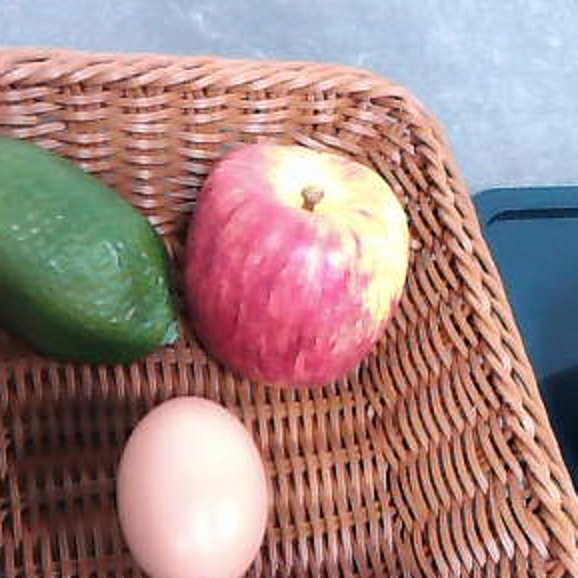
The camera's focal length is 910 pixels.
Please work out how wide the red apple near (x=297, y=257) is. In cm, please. ~6.7cm
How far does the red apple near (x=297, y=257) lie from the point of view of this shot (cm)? ~26.1cm
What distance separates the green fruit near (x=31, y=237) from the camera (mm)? ~259mm
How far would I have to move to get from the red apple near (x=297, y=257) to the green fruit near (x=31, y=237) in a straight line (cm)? ~7.6cm
